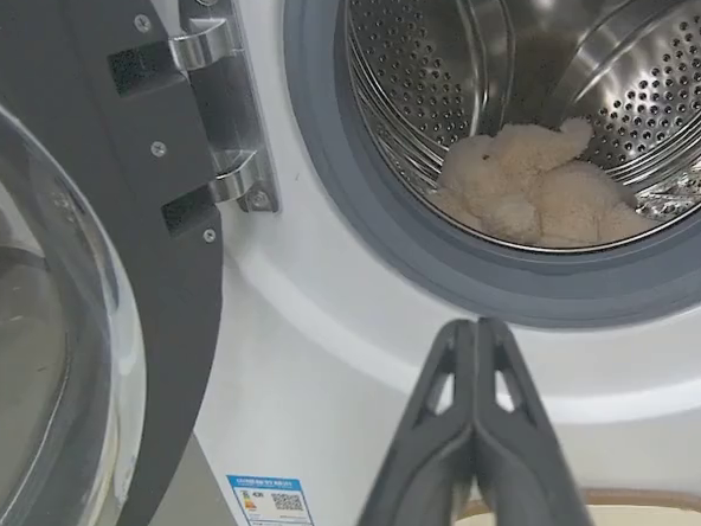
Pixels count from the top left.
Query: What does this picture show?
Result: It shows a gripper in front of an open white washing machine with a fluffy beige plush inside.
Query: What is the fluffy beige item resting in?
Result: It is resting in the perforated metal drum of a washing machine.
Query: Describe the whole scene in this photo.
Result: A front-loading washing machine stands with its round door open to the left. A fluffy, pale beige plush lies inside the metal drum. A dark gripper points toward the machine from the bottom of the view, and a label with a blue top is stuck on the white front.
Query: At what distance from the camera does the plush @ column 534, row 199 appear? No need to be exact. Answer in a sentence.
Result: Along the camera's viewing axis, the plush @ column 534, row 199 is 54 centimeters out.
